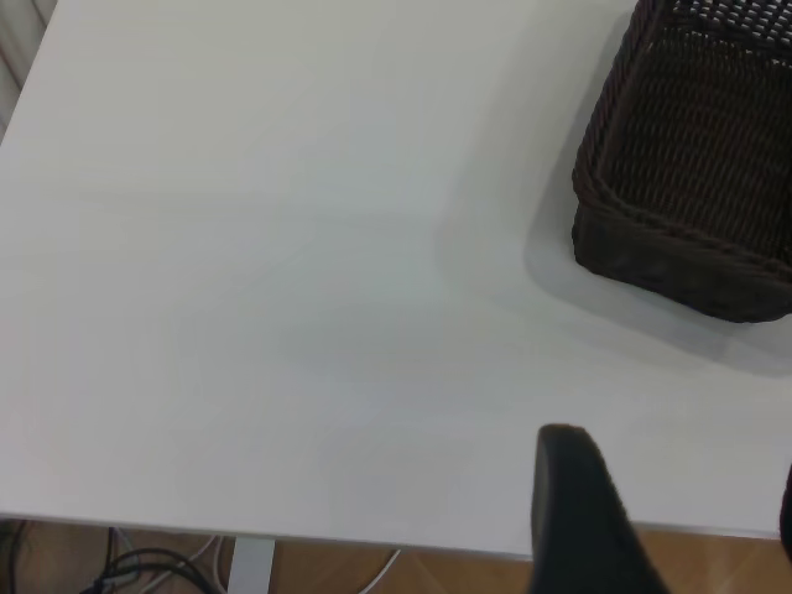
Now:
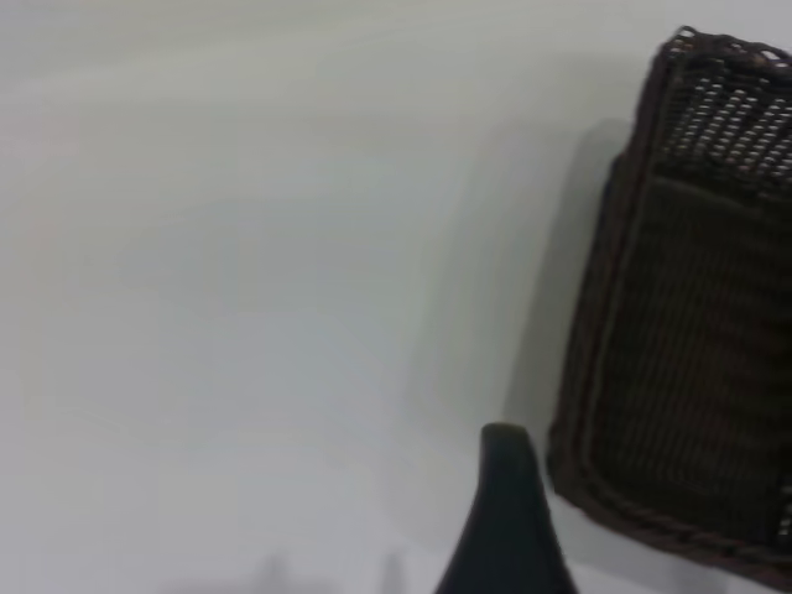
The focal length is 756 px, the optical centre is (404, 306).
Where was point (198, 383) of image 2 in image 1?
[294, 159]
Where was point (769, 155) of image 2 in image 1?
[776, 22]
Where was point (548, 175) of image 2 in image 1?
[592, 37]
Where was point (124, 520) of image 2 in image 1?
[231, 244]
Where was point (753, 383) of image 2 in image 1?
[754, 194]
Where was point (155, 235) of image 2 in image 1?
[267, 56]
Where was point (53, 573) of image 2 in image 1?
[175, 272]
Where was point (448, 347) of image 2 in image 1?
[496, 153]
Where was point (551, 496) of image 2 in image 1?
[573, 264]
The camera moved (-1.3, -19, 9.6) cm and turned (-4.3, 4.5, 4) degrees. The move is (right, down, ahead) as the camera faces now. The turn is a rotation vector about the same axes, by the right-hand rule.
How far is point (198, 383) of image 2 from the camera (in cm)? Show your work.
Same point in image 1: (294, 159)
Lens distortion: small
Corrected for the turn = (294, 159) rotated by (4.3, -4.5, -4) degrees = (218, 107)
Shift in y = 107 − 383 = -276 px
Pixels from centre = 107 − 306 = -199 px
Depth = (focal length × move down − pixels from centre × move ahead) / shift = (756 × (-19) − (-199) × 9.6) / (-276) = (-14364 − (-1910.4)) / (-276) = -12453.6 / (-276) = 45.1 cm
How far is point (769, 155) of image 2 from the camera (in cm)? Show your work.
Same point in image 1: (776, 22)
Lens distortion: small
Corrected for the turn = (776, 22) rotated by (4.3, -4.5, -4) degrees = (693, -57)
Shift in y = -57 − 155 = -212 px
Pixels from centre = -57 − 306 = -363 px
Depth = (focal length × move down − pixels from centre × move ahead) / shift = (756 × (-19) − (-363) × 9.6) / (-212) = (-14364 − (-3484.8)) / (-212) = -10879.2 / (-212) = 51.3 cm
